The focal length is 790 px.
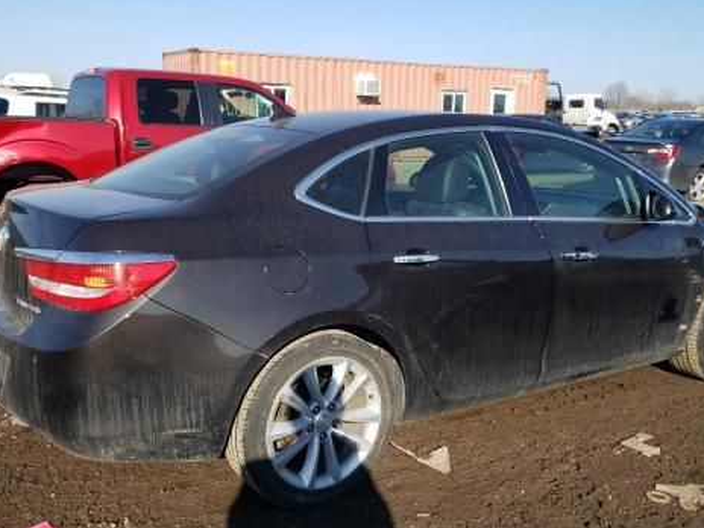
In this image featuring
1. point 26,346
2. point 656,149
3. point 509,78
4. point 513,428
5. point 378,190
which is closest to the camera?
point 26,346

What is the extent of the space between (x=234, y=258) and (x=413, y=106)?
23.3 m

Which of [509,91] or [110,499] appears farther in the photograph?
[509,91]

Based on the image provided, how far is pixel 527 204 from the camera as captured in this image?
3916 mm

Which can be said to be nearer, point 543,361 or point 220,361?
point 220,361

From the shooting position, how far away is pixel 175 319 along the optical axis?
114 inches

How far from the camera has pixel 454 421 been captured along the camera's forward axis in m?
4.33

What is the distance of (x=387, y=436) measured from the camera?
3492mm

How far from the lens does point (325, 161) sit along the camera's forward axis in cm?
340

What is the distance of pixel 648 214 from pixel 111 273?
3010mm

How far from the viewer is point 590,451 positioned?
12.9 ft

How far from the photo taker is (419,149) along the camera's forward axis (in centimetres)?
373

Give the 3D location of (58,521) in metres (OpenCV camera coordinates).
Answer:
(-1.20, 1.05, 3.19)

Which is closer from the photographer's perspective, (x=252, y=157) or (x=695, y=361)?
(x=252, y=157)

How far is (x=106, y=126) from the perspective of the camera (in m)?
8.23

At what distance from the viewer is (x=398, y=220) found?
3.49 m

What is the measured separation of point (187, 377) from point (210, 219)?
0.62 metres

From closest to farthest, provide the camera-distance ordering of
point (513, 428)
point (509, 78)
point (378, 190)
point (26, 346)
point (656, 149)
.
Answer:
point (26, 346) → point (378, 190) → point (513, 428) → point (656, 149) → point (509, 78)

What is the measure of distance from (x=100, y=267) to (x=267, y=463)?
3.35ft

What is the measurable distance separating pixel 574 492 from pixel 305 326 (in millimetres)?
1480

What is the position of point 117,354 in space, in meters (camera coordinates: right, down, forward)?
(-0.85, 0.33, 2.84)

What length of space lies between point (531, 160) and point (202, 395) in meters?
2.10

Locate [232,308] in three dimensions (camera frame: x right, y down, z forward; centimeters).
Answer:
(-45, 17, 297)
